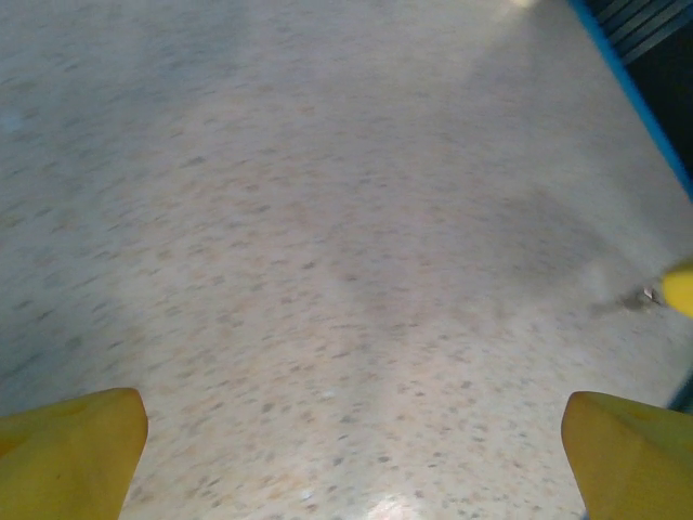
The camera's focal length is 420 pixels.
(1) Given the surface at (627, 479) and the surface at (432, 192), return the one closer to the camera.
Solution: the surface at (627, 479)
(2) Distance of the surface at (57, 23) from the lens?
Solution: around 195 millimeters
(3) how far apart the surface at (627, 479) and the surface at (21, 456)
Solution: around 99 millimeters
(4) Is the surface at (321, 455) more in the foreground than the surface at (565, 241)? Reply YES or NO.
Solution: YES
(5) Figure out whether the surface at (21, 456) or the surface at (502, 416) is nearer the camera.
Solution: the surface at (21, 456)
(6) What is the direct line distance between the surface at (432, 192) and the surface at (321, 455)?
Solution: around 177 millimeters
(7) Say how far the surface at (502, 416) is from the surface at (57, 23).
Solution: around 304 millimeters
